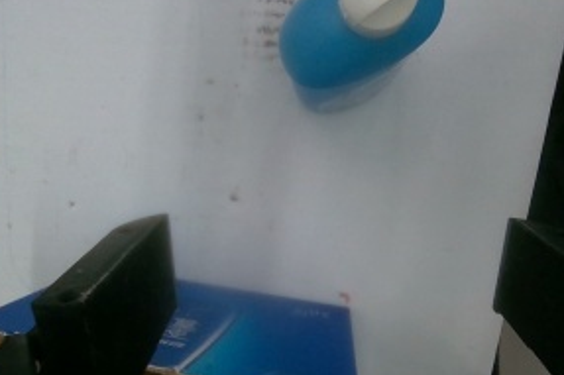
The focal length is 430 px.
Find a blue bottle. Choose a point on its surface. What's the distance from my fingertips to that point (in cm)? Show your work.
Where the fingertips would meet: at (329, 254), depth ≈ 11.4 cm
Blue bottle: at (352, 30), depth ≈ 18.9 cm
Forward = object depth - fingertip depth = 18.9 - 11.4 = 7.5 cm
Right of the fingertips ≈ 1.7 cm
Down from the fingertips ≈ -9.5 cm
Distance = √(forward² + right² + down²) = √(7.5² + 1.7² + (-9.5)²) = 12.2 cm
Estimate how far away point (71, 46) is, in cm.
37.5
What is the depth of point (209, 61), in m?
0.367
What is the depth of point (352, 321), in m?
0.398
